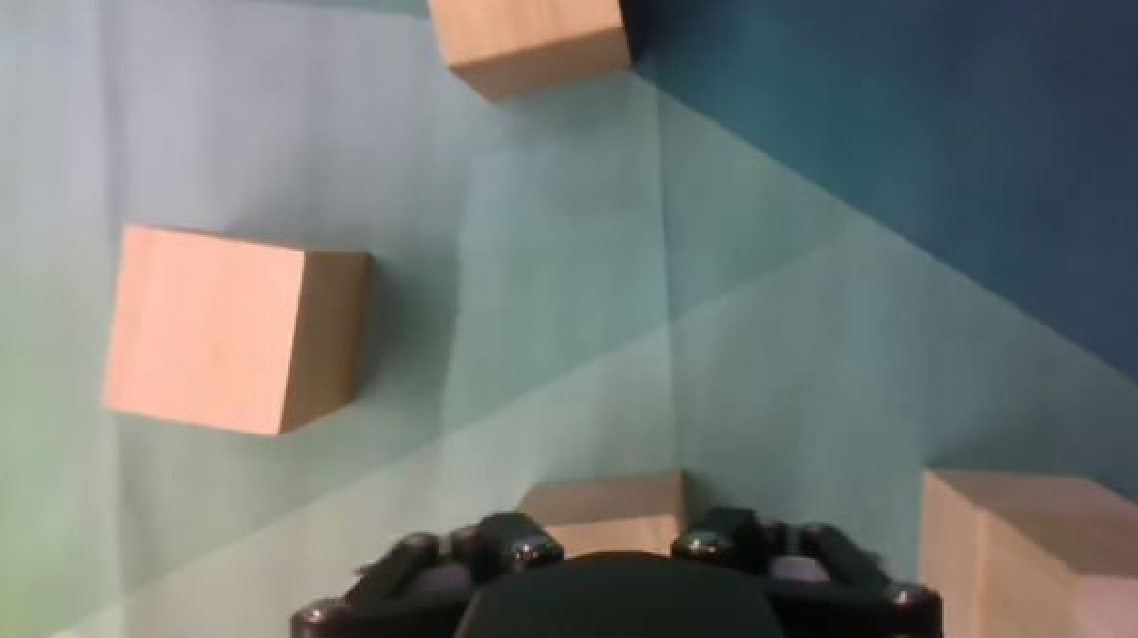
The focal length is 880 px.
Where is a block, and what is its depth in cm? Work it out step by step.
Location: (237, 312)
Endpoints: (223, 427), (247, 241)
Apparent span = √((247 - 223)² + (427 - 241)²) = 188 px
Actual span ≈ 6.0 cm
Depth = focal length × actual span / apparent span = 880 × 6.0 / 188 = 28.1 cm
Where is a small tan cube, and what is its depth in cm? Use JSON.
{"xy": [616, 513], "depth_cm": 28.8}
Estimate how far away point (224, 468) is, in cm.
34.3
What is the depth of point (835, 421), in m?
0.333
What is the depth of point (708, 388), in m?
0.335
